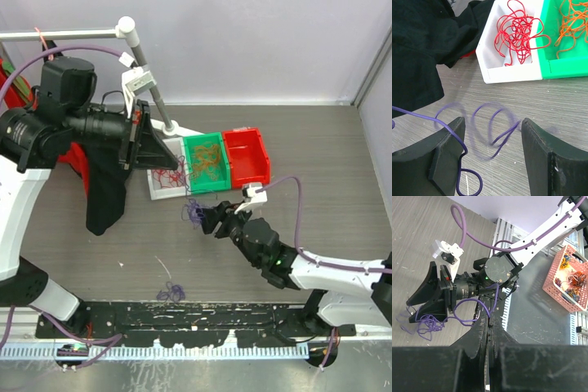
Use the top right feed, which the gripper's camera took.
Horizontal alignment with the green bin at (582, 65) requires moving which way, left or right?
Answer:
Right
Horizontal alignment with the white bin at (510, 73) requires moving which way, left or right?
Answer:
Right
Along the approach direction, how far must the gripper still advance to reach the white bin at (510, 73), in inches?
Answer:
6.3 inches
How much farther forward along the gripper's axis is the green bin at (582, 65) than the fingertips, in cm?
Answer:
11.5 centimeters
